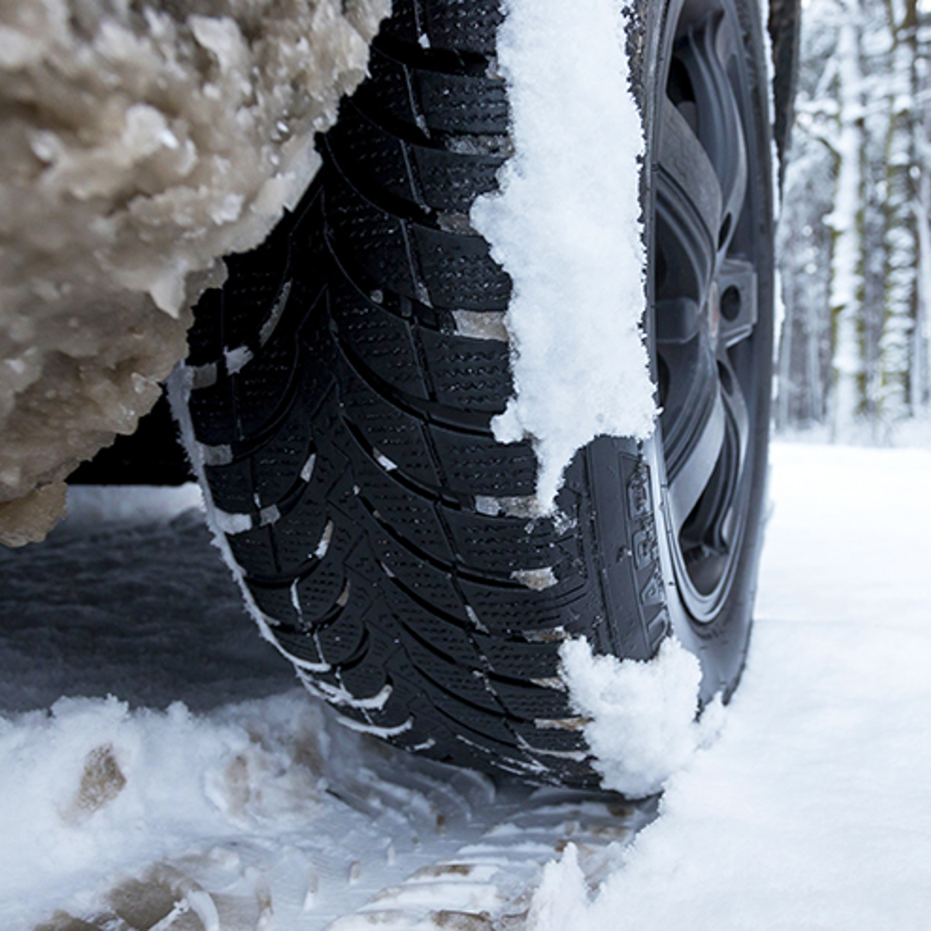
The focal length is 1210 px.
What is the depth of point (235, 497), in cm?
64.4
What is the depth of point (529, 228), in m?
0.563
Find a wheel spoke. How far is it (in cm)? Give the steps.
Location: (718, 115)
Endpoints: (703, 20), (725, 246)
Span in the image = √((725 − 703)² + (246 − 20)²) = 227 px
Real span ≈ 15.2 cm
Distance = focal length × real span ÷ span in the image = 1210 × 15.2 ÷ 227 = 81.0 cm
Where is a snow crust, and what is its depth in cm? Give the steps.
Location: (638, 712)
Endpoints: (580, 638), (681, 766)
Span in the image = √((681 − 580)² + (766 − 638)²) = 163 px
Real span ≈ 8.8 cm
Distance = focal length × real span ÷ span in the image = 1210 × 8.8 ÷ 163 = 65.3 cm
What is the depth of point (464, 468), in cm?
59.0
